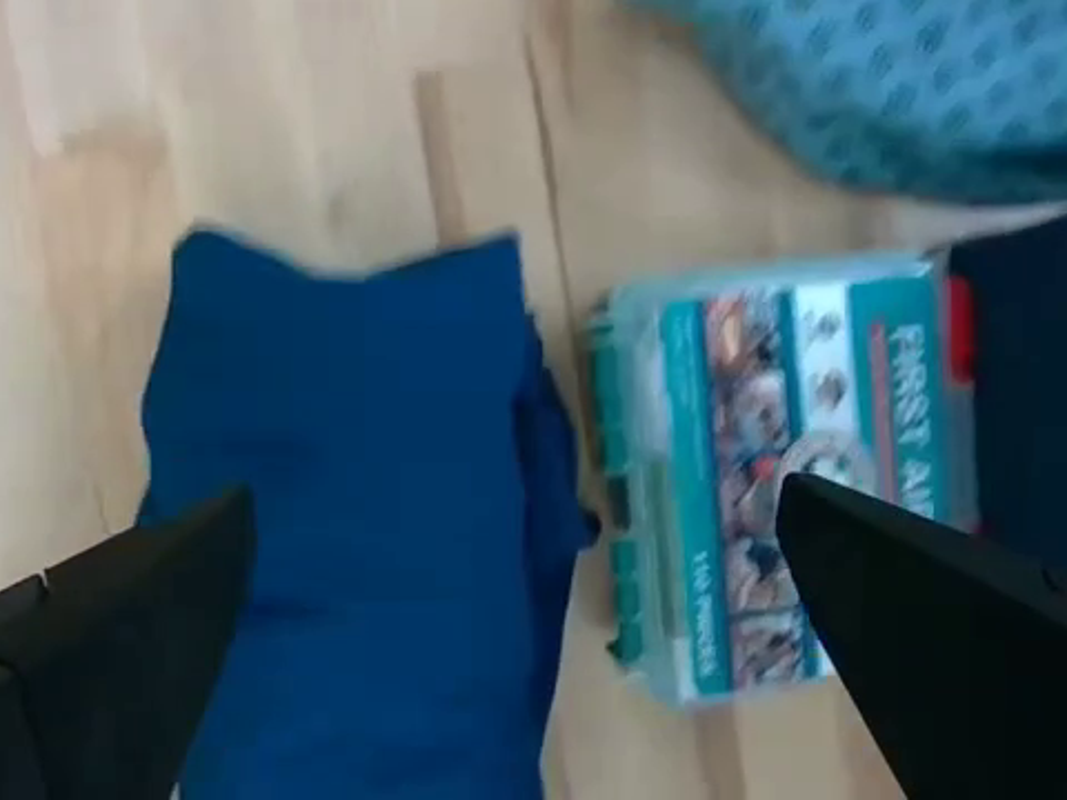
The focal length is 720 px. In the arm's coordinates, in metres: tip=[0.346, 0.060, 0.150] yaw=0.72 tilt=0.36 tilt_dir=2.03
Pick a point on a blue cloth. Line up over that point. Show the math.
Blue cloth: pixel (350, 396)
Going straight down, the gripper lands at: (474, 458)
Offset right in the image ≈ -0.034 m
Offset up in the image ≈ 0.016 m
Image right, in the arm's axes = (cos(yaw), sin(yaw)) = (cos(0.72), sin(0.72)) = (0.752, 0.659)
Image up, in the arm's axes = (-sin(yaw), cos(yaw)) = (-0.659, 0.752)
Move = offset right × image right + offset up × image up = -0.034 × (0.752, 0.659) + 0.016 × (-0.659, 0.752) = (-0.036, -0.010) m
Target = tip + move = (0.346, 0.060) + (-0.036, -0.010) = (0.310, 0.050) m
Length of the move = √((-0.036)² + (-0.010)²) = 0.037 m
Lined up to begin with (within 0.02 m)? 0.037 ≥ 0.02, so no
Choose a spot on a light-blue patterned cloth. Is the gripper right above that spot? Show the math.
Light-blue patterned cloth: pixel (968, 101)
Going straight down, the gripper lands at: (474, 458)
Offset right in the image ≈ 0.173 m
Offset up in the image ≈ 0.118 m
Image right, in the arm's axes = (cos(yaw), sin(yaw)) = (cos(0.72), sin(0.72)) = (0.752, 0.659)
Image up, in the arm's axes = (-sin(yaw), cos(yaw)) = (-0.659, 0.752)
Move = offset right × image right + offset up × image up = 0.173 × (0.752, 0.659) + 0.118 × (-0.659, 0.752) = (0.052, 0.203) m
Target = tip + move = (0.346, 0.060) + (0.052, 0.203) = (0.398, 0.263) m
Length of the move = √(0.052² + 0.203²) = 0.210 m
Lined up (within 0.02 m)? 0.210 ≥ 0.02, so no
